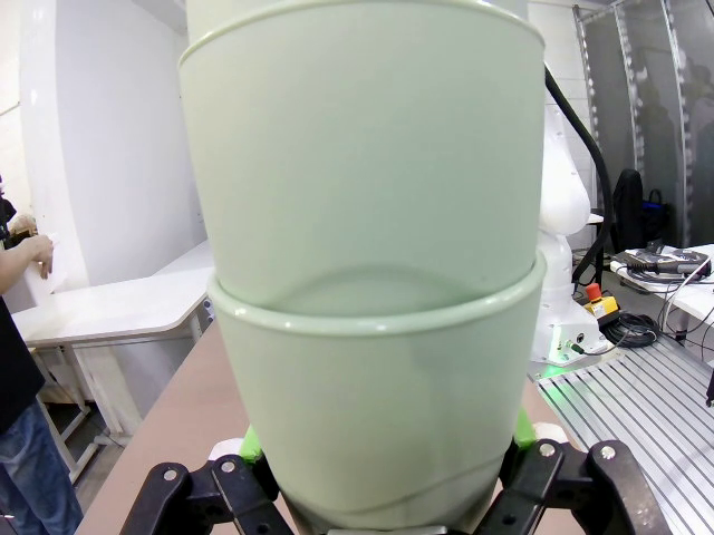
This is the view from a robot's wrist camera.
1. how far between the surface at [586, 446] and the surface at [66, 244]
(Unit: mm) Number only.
2107
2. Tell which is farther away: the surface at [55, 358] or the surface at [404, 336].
surface at [55, 358]
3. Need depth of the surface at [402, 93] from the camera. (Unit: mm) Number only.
55
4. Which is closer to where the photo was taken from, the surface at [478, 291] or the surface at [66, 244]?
surface at [478, 291]
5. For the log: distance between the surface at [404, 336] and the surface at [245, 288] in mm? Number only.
30
